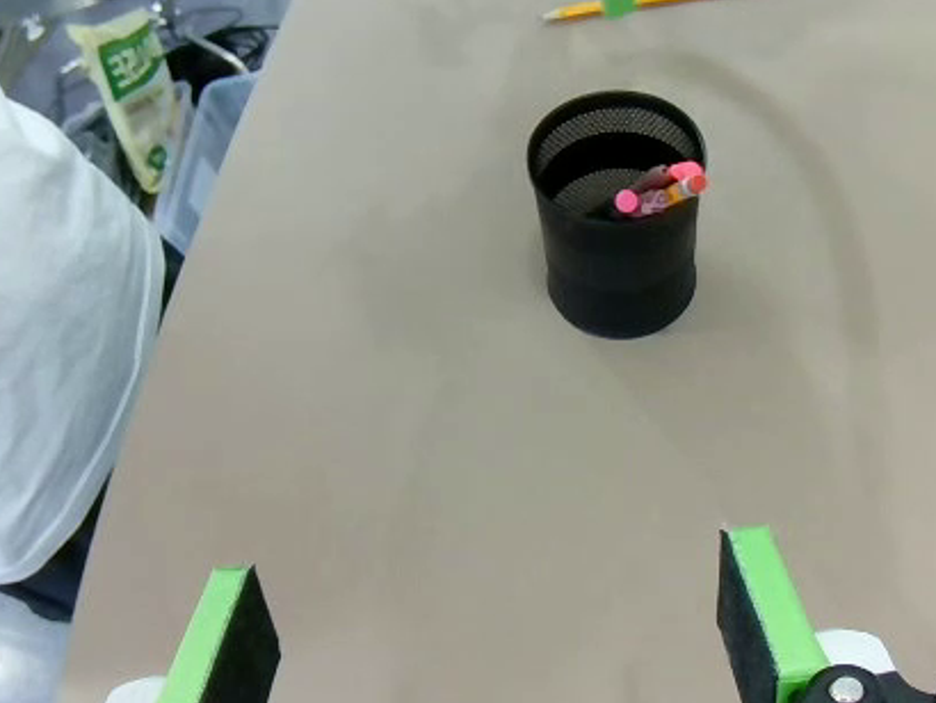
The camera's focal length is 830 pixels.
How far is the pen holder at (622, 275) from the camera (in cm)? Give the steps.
Actual size ≈ 12.5 cm
Edges: (616, 92), (616, 336)
Size in pixels = 336 − 92 = 244 px
Depth = focal length × actual size / size in pixels = 830 × 12.5 / 244 = 42.5 cm
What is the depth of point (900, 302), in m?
0.414
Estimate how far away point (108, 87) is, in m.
1.678
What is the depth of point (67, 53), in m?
2.518
